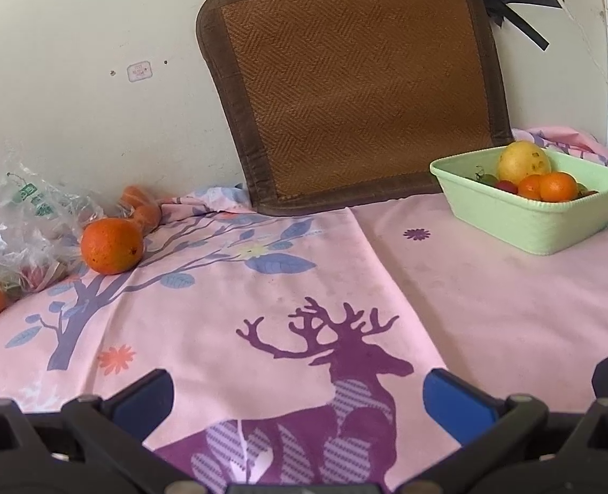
Input: Distance from camera: which is greater, pixel 123,314 or pixel 303,222?
Output: Pixel 303,222
Input: What's the camera's distance to pixel 29,286?
Output: 40.1 cm
Input: From the camera, how far is pixel 272,27?
Output: 45.8 cm
Input: Does the camera see pixel 439,448 from a shorter distance than pixel 375,259? (Y/N)
Output: Y
